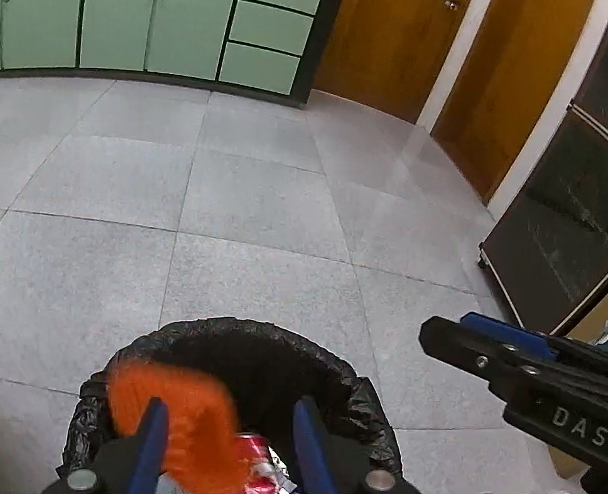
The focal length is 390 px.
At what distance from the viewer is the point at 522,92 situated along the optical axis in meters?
1.805

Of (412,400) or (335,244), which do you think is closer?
(412,400)

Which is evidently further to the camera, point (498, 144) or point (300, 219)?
point (498, 144)

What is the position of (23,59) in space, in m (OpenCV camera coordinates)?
(-1.352, -1.070, 1.439)

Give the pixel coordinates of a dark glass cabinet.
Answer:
(607,167)

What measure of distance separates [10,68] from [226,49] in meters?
1.153

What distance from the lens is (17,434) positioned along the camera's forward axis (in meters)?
0.446

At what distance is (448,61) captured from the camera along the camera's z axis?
2.272 metres

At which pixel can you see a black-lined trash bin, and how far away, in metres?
(362, 400), 0.399 metres

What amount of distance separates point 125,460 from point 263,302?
2.613 ft

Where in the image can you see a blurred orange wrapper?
[186, 431]

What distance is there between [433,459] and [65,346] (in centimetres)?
79.0

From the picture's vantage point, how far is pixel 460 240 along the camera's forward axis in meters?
1.467

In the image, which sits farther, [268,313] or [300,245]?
[300,245]

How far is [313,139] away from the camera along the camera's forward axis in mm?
1668

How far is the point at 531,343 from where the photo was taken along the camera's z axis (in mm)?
167

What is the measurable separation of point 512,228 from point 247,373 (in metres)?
1.133

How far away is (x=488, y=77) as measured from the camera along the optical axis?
2.144 meters

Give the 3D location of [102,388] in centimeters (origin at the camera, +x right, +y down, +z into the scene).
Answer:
(-18.5, 12.8, 30.2)

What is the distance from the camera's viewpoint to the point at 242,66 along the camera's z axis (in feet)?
5.680
